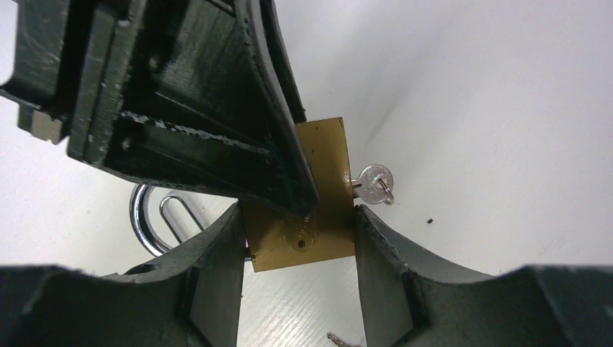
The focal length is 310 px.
### Say which is nearer to the lens: the spot at pixel (127, 266) or the spot at pixel (124, 68).
Looks like the spot at pixel (124, 68).

### How far is the spot at pixel (188, 123) from where the picture was taken?
About 9.8 centimetres.

### Between the spot at pixel (142, 126) and the spot at pixel (544, 58), how far is it?
roughly 28.5 centimetres

### Looking at this photo, is the spot at pixel (196, 212) farther from the camera than the spot at pixel (142, 126)? Answer yes or no.
Yes

### what depth is the spot at pixel (544, 58) at
About 24.0 centimetres.

### I'd like the distance from the camera to the spot at pixel (16, 92).
The camera is 8.2 centimetres from the spot at pixel (16, 92).

